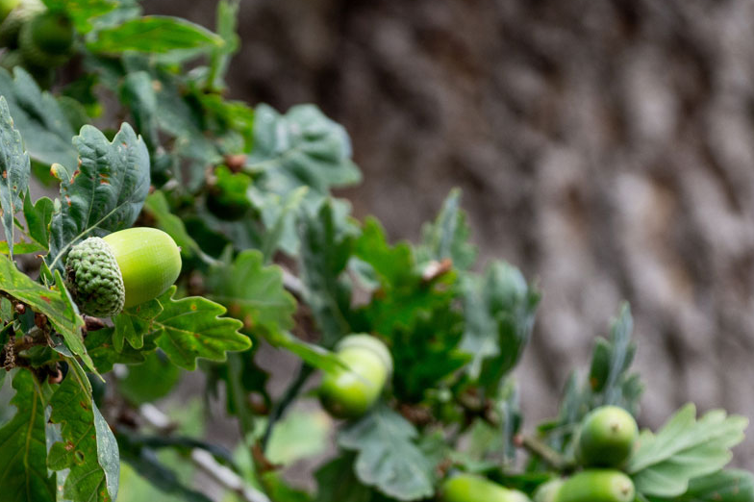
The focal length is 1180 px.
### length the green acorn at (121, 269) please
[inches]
~0.9 in

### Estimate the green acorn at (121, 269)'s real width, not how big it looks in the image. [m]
~0.016 m

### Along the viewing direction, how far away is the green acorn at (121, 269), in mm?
~240 mm

